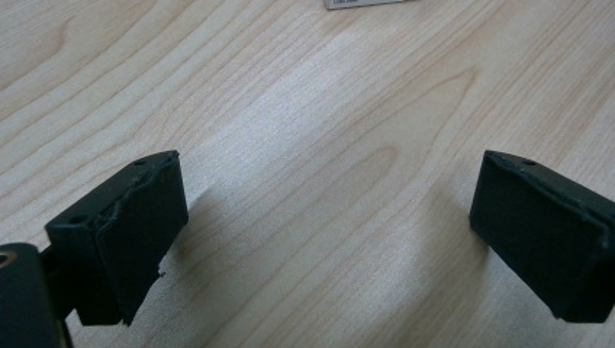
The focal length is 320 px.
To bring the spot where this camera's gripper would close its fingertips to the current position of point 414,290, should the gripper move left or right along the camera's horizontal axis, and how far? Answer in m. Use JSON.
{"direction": "right", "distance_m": 0.021}

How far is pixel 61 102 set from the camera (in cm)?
11.5

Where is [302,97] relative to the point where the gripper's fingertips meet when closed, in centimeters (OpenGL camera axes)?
(-1.2, 3.0, -0.5)

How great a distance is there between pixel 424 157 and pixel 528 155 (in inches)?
1.43

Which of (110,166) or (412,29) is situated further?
(412,29)

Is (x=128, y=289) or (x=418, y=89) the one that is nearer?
(x=128, y=289)

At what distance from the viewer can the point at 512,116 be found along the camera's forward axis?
11.4 cm

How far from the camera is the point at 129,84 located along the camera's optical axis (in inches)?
4.65

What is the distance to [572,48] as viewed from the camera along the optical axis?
0.126 metres

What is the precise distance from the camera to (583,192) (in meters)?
0.064

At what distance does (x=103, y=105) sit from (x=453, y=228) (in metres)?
0.128

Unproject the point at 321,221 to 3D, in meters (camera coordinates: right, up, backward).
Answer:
(0.004, -0.015, -0.098)

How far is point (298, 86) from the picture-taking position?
0.118 m

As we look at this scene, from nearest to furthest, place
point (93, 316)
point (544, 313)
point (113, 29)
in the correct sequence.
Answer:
point (93, 316) < point (544, 313) < point (113, 29)

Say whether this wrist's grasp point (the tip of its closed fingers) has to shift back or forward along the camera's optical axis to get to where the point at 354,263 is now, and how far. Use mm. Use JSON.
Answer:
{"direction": "back", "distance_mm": 18}

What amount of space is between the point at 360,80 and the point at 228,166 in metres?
0.059

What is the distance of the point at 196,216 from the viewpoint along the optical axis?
9.9 centimetres

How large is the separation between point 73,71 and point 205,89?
0.053 m

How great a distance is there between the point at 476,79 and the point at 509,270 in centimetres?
7.1

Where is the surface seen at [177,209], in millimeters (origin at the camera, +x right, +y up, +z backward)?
(-34, -9, -81)

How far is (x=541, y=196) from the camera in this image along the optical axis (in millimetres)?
66

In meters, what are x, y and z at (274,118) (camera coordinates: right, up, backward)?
(-0.012, 0.020, -0.113)

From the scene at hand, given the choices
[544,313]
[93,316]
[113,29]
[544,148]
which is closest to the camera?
[93,316]

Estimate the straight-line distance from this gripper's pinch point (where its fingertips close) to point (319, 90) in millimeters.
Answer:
34

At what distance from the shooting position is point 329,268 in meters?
0.093

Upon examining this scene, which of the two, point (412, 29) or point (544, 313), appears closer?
point (544, 313)

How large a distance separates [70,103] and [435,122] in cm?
13.3
